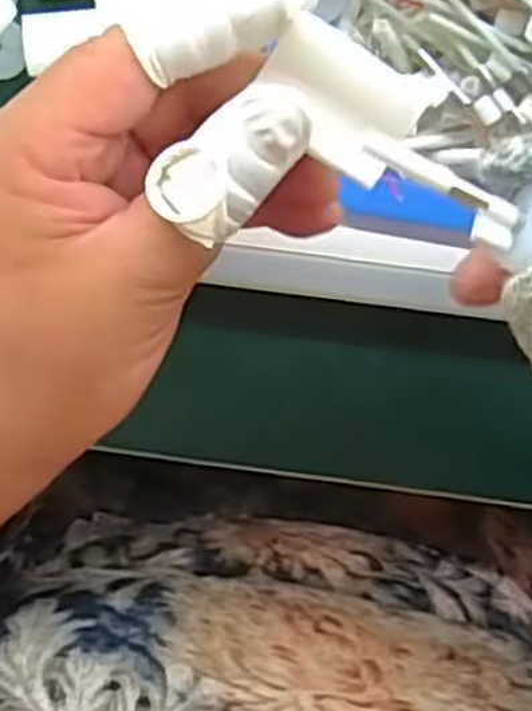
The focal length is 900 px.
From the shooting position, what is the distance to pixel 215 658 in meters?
0.256

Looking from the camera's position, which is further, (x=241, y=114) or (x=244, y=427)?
(x=244, y=427)

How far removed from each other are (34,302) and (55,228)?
1.8cm

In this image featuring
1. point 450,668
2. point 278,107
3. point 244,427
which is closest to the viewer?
point 278,107

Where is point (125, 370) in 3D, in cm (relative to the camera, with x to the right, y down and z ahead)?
(-3.4, 0.3, 22.2)

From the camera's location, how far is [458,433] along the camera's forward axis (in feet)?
1.146

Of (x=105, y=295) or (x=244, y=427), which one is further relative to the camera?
(x=244, y=427)

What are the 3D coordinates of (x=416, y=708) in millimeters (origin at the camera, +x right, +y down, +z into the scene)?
(41, 94, 257)

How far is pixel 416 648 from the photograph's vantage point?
27.5cm

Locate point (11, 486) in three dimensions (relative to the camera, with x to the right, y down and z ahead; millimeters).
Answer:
(-63, 32, 229)

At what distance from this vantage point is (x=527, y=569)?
413mm

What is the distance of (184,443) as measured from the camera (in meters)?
0.354

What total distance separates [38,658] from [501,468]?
0.596 feet

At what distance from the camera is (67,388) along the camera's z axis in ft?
0.714

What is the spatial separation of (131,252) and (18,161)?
33mm

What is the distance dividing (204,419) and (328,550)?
0.223ft

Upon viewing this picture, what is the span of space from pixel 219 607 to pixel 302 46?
160mm

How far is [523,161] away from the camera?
19.3 cm

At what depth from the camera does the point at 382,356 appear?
0.352 meters

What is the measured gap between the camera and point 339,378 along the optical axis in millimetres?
356

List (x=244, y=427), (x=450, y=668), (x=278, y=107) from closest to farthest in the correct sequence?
(x=278, y=107), (x=450, y=668), (x=244, y=427)

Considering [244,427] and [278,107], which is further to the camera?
[244,427]

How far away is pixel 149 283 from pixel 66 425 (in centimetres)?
4.0
